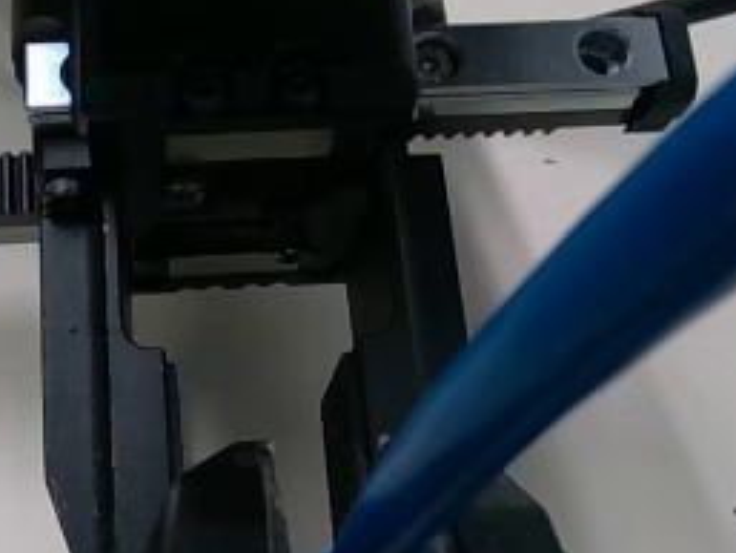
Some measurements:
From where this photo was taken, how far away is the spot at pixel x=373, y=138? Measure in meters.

That's 0.128 m.

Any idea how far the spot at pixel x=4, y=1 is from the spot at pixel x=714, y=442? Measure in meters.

approx 0.130 m

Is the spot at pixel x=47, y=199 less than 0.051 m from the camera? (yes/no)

No

